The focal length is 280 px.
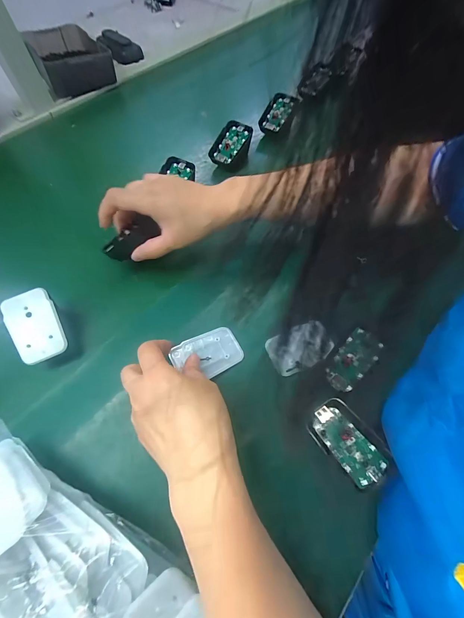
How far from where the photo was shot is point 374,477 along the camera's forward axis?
0.703ft

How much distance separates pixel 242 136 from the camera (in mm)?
409

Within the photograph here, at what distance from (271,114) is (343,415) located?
462mm

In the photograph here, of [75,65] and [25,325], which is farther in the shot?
[75,65]

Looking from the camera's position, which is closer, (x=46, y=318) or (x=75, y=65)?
(x=46, y=318)

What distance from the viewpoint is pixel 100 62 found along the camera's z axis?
18.42 inches

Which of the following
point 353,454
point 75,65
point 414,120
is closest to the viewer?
point 353,454

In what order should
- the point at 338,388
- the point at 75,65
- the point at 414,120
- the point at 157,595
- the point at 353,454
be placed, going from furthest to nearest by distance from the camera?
the point at 414,120 > the point at 75,65 > the point at 338,388 > the point at 353,454 > the point at 157,595

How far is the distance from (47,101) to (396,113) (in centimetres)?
62.8

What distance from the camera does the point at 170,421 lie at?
0.601ft

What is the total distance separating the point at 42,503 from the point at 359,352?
283mm

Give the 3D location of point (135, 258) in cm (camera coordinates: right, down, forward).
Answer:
(-10.8, -5.6, 30.8)

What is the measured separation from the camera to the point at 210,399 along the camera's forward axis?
0.642 ft

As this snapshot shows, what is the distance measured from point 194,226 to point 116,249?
9.5cm

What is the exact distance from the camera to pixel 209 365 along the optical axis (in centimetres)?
27.6

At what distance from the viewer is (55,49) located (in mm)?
524

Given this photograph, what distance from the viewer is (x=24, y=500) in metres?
0.19

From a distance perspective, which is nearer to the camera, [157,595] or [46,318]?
[157,595]

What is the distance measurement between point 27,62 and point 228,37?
1.506 feet

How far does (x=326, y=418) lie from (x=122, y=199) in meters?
0.28

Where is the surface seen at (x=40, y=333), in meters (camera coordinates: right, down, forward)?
(-0.186, 0.023, 0.269)

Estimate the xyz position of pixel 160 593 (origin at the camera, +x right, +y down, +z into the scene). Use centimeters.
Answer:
(-4.8, 19.0, 18.5)

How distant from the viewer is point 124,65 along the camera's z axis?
53.3 centimetres
